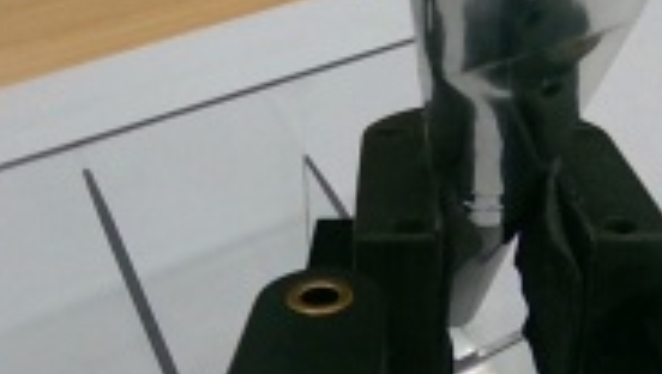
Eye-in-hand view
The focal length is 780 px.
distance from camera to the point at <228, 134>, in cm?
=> Close to 15.0 cm.
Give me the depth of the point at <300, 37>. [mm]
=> The point at <300, 37> sits about 318 mm away.
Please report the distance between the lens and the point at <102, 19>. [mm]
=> Maybe 359 mm.
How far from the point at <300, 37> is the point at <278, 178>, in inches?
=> They're about 6.6 in apart.
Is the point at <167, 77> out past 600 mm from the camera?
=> No
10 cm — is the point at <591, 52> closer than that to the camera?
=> Yes
